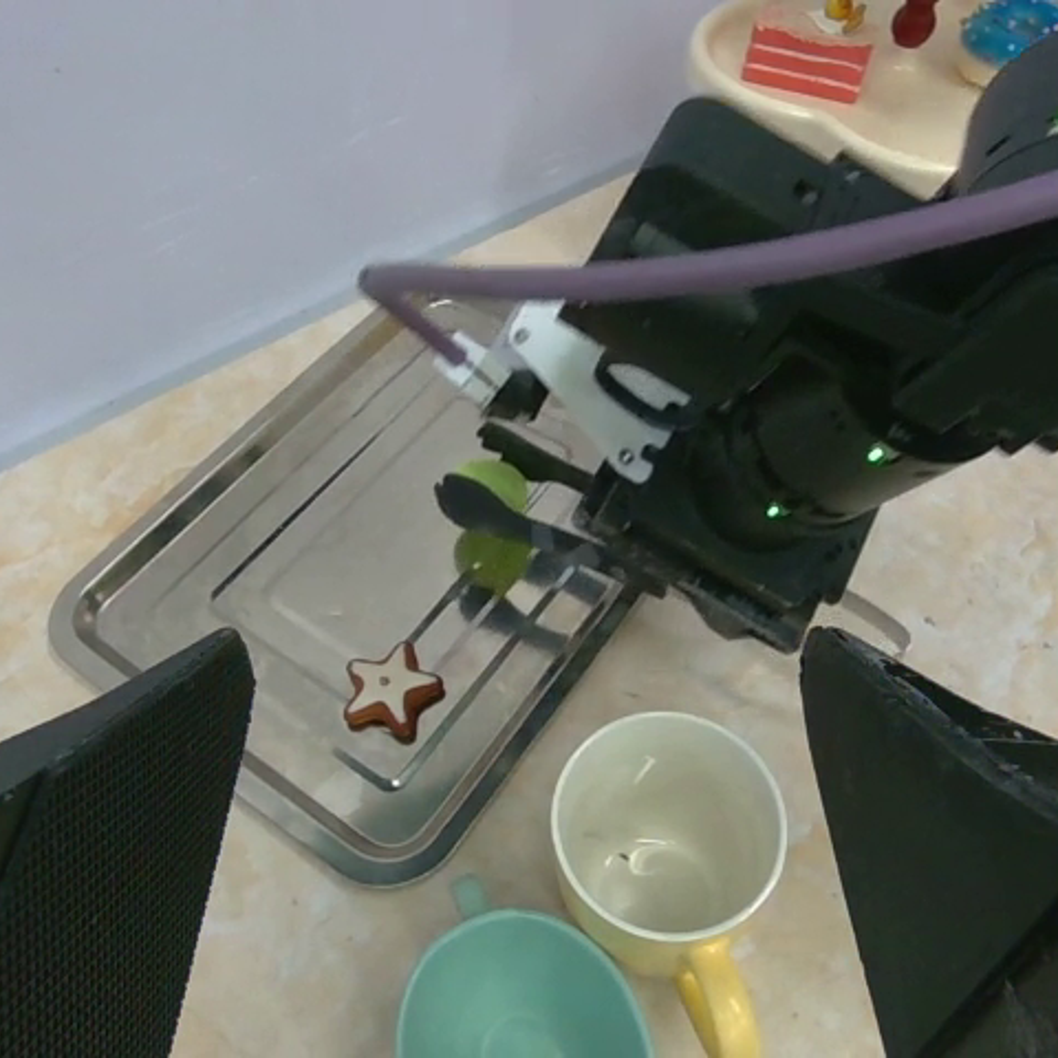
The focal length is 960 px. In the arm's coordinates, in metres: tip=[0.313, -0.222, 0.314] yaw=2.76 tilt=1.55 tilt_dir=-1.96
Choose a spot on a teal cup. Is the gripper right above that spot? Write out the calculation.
Teal cup: at (519, 992)
Spot straight below the gripper: (570, 1028)
Offset right in the image ≈ -0.020 m
Offset up in the image ≈ 0.014 m
Image right, in the arm's axes = (cos(yaw), sin(yaw)) = (cos(2.76), sin(2.76)) = (-0.928, 0.372)
Image up, in the arm's axes = (-sin(yaw), cos(yaw)) = (-0.372, -0.928)
Move = offset right × image right + offset up × image up = -0.020 × (-0.928, 0.372) + 0.014 × (-0.372, -0.928) = (0.013, -0.020) m
New position = tip + move = (0.313, -0.222) + (0.013, -0.020) = (0.326, -0.242) m
Distance to move = √(0.013² + (-0.020)²) = 0.024 m
Lined up (within 0.02 m)? 0.024 ≥ 0.02, so no
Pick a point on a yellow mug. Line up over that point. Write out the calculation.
Yellow mug: at (668, 816)
Spot straight below the gripper: (570, 1028)
Offset right in the image ≈ 0.043 m
Offset up in the image ≈ 0.076 m
Image right, in the arm's axes = (cos(yaw), sin(yaw)) = (cos(2.76), sin(2.76)) = (-0.928, 0.372)
Image up, in the arm's axes = (-sin(yaw), cos(yaw)) = (-0.372, -0.928)
Move = offset right × image right + offset up × image up = 0.043 × (-0.928, 0.372) + 0.076 × (-0.372, -0.928) = (-0.068, -0.055) m
New position = tip + move = (0.313, -0.222) + (-0.068, -0.055) = (0.245, -0.277) m
Distance to move = √((-0.068)² + (-0.055)²) = 0.087 m
Already lined up (within 0.02 m)? 0.087 ≥ 0.02, so no
